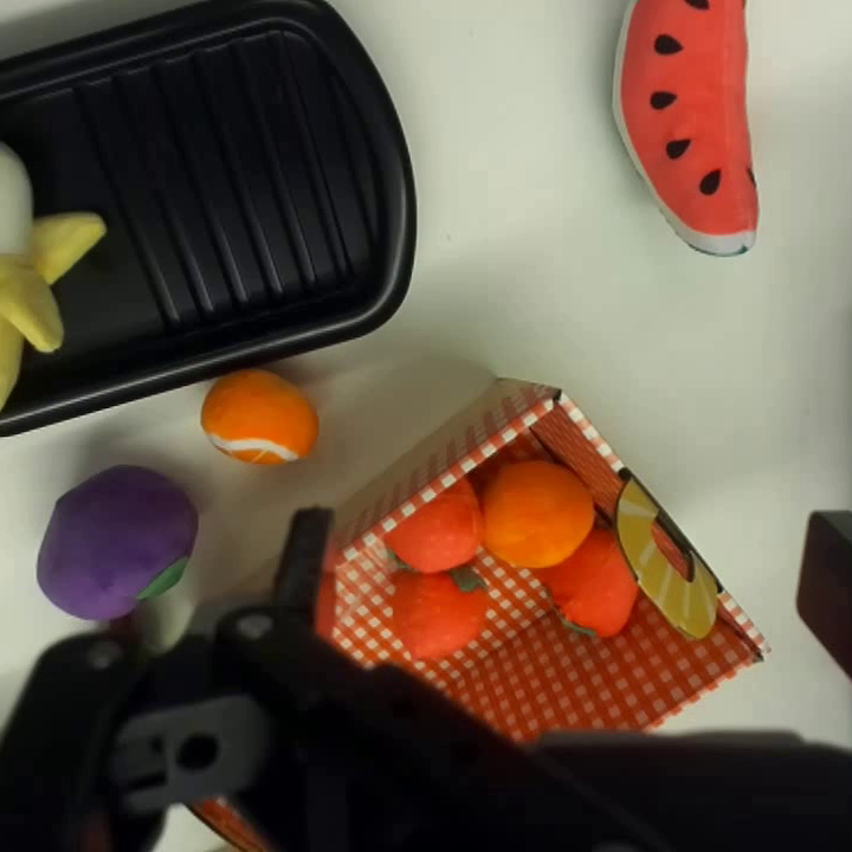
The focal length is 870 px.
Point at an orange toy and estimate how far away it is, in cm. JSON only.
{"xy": [537, 514], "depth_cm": 43.0}
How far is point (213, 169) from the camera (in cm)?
39.6
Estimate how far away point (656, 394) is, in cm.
46.8
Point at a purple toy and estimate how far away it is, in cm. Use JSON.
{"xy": [116, 541], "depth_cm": 40.6}
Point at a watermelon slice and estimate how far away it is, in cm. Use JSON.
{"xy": [688, 118], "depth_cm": 36.7}
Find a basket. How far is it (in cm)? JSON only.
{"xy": [583, 685], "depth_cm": 46.4}
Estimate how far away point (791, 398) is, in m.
0.48
